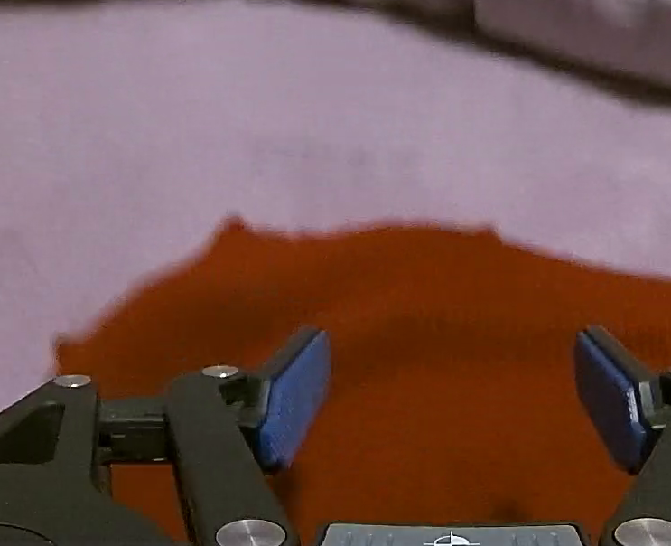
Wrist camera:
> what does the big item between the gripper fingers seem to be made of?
soft fabric, probably knitted
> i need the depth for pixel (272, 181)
0.328 m
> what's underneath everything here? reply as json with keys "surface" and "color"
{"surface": "cloth-covered surface, maybe a bed or couch", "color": "pale pinkish purple"}
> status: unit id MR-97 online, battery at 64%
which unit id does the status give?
MR-97
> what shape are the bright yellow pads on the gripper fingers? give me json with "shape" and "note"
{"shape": "flat and roughly rectangular", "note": "the pads are blue, not yellow"}
